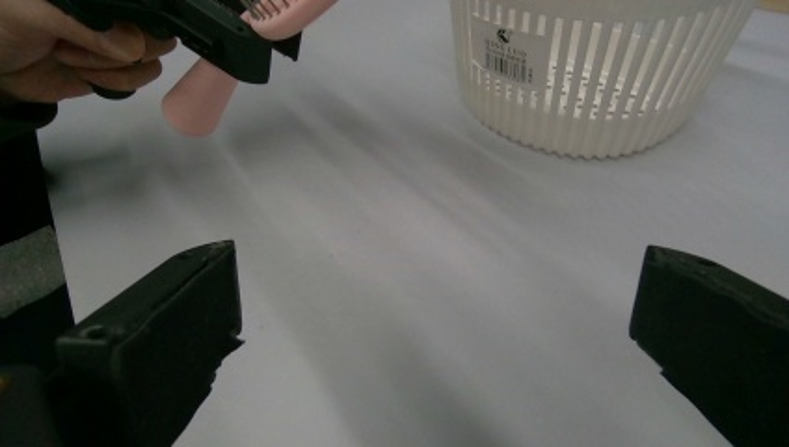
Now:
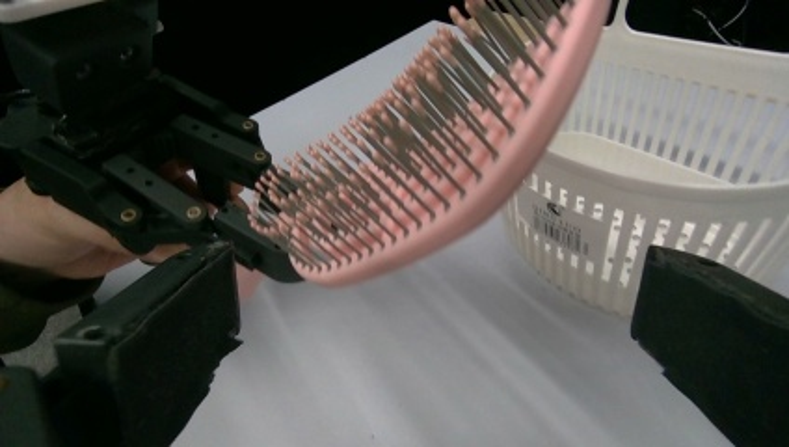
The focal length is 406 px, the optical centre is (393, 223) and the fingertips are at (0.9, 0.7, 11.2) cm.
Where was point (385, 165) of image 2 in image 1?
out of view
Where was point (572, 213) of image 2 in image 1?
[519, 35]
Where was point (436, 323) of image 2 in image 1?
[390, 170]
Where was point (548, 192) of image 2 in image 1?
[498, 17]
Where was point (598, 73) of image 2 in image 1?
out of view
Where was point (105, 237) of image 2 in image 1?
[57, 17]
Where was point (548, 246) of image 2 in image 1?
[497, 87]
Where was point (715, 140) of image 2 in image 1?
out of view
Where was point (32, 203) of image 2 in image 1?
out of view
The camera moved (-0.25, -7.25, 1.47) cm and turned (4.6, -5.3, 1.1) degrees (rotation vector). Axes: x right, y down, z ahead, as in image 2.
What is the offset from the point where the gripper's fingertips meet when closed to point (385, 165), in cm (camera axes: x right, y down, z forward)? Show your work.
Same point in image 1: out of view, so can't triangulate
Estimated depth ≈ 11.1 cm
Right of the camera = (x − centre x) × depth / focal length = (385 − 393) × 11.1 / 406 = -0.2 cm
Down from the camera = (y − centre y) × depth / focal length = (165 − 223) × 11.1 / 406 = -1.6 cm
Offset = (right, down, depth) − fingertips = (-0.2, -1.6, 11.1) − (0.9, 0.7, 11.2) = (-1.1, -2.3, -0.1) cm
If I closed now, would that point be between the fingertips? no
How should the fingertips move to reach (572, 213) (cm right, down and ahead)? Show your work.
Same point in image 1: (519, 35)
Lens distortion: small
Without the rotation = (519, 35) rotated by (-4.6, 5.3, -1.1) degrees = (553, 65)
Disparity in y = 65 − 213 = -148 px
Pixels from centre = 65 − 223 = -158 px
Depth = (focal length × move down − pixels from centre × move ahead) / disparity = (406 × (-7.25) − (-158) × 1.47) / (-148) = (-2943.5 − (-232.26)) / (-148) = -2711.24 / (-148) = 18.3 cm
Right of the camera = (x − centre x) × depth / focal length = (572 − 393) × 18.3 / 406 = 8.1 cm
Down from the camera = (y − centre y) × depth / focal length = (213 − 223) × 18.3 / 406 = -0.5 cm
Offset = (right, down, depth) − fingertips = (8.1, -0.5, 18.3) − (0.9, 0.7, 11.2) = (7.2, -1.2, 7.1) cm
If I closed now, would that point be between the fingertips? no
